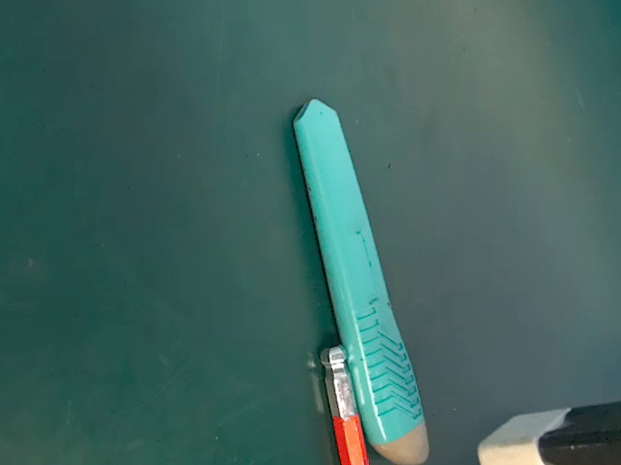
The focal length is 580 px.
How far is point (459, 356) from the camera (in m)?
0.299
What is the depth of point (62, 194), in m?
0.191
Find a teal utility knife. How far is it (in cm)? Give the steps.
Location: (376, 354)
Opposite edges: (305, 105), (407, 464)
Span in pixels = √((407 − 305)² + (464 − 105)²) = 373 px
Physical span ≈ 14.8 cm
Depth = focal length × physical span / span in pixels = 580 × 14.8 / 373 = 23.0 cm
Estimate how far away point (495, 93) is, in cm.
33.4
